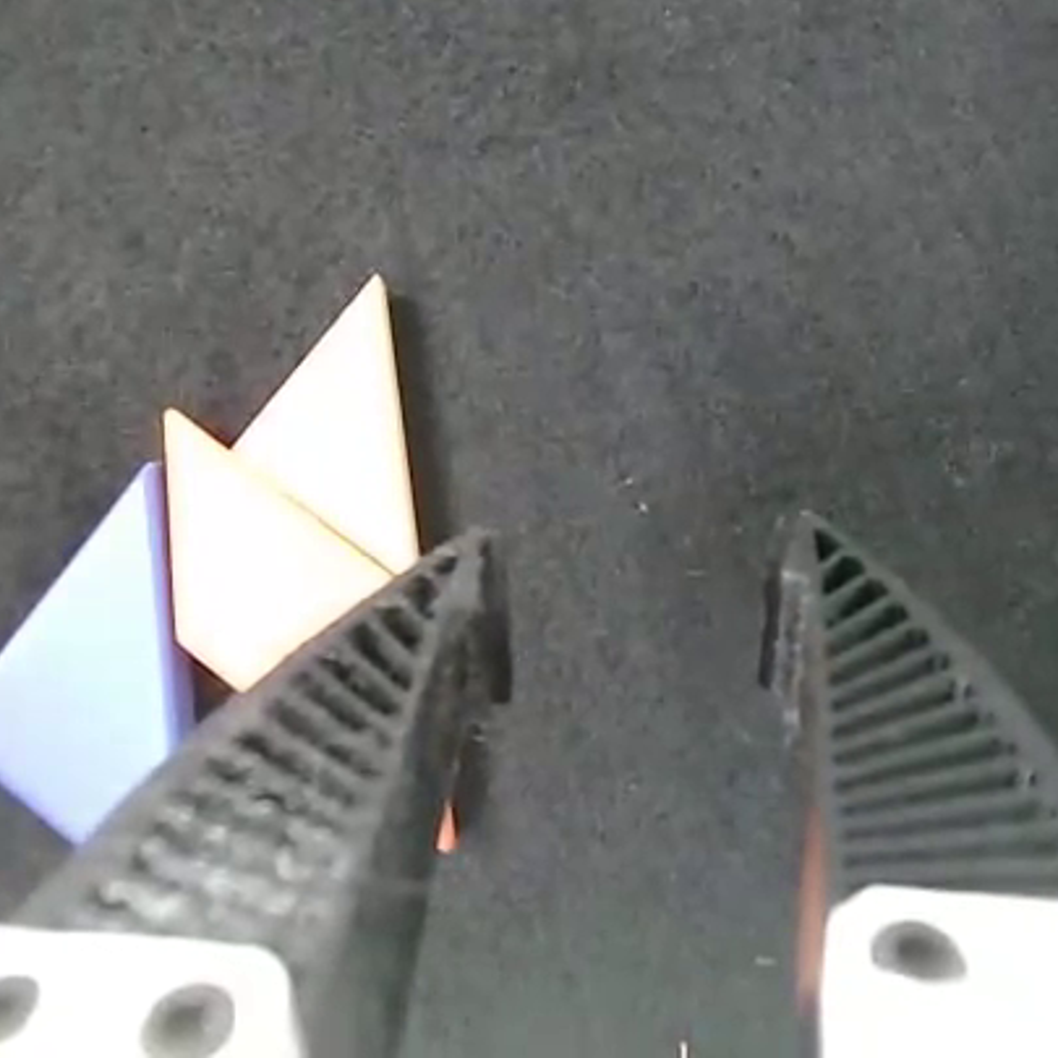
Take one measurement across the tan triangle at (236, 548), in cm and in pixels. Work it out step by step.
Real size ≈ 2.4 cm
Endpoints: (175, 629), (278, 494)
Size in pixels = √((278 − 175)² + (629 − 494)²) = 170 px
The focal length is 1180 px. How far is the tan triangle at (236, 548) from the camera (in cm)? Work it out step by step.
Distance = focal length × real size ÷ size in pixels = 1180 × 2.4 ÷ 170 = 16.7 cm
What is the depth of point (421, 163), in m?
0.195
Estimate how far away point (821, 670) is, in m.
0.108
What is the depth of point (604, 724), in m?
0.171
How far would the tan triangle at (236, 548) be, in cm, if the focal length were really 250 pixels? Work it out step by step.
Distance = focal length × real size ÷ size in pixels = 250 × 2.4 ÷ 170 = 3.5 cm
